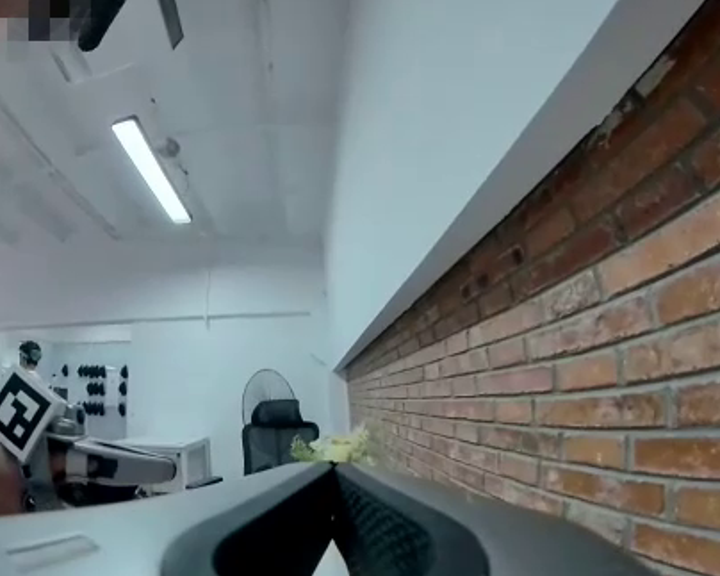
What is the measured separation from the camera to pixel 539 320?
0.439m

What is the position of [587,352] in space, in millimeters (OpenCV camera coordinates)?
(342, 82, 334)

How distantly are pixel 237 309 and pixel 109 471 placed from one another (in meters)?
3.095

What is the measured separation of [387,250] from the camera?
0.857 meters

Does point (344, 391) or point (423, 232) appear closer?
point (423, 232)

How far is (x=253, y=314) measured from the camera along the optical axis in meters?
3.003

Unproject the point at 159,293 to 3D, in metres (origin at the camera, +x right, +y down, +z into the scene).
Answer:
(-2.504, -0.013, 2.890)

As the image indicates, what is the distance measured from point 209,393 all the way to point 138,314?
4.637 feet

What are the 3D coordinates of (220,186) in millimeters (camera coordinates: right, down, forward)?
(-1383, -1069, 2505)

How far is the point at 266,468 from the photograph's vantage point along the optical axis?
131.3 cm

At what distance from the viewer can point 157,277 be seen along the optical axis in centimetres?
296.1

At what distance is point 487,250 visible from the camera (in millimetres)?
593

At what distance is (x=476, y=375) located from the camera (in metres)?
0.609

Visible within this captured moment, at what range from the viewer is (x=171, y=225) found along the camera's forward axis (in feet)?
9.972

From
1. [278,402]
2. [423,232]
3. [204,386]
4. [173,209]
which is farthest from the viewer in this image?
[204,386]

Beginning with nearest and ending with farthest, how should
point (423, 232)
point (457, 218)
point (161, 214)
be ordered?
point (457, 218) < point (423, 232) < point (161, 214)

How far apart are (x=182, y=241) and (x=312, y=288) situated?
74.75 inches

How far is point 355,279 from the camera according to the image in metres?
1.387

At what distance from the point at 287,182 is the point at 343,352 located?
5.741 feet

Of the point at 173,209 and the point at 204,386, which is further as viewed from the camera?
the point at 204,386

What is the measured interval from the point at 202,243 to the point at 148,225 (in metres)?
0.796

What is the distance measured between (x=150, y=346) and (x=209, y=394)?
3.216 ft
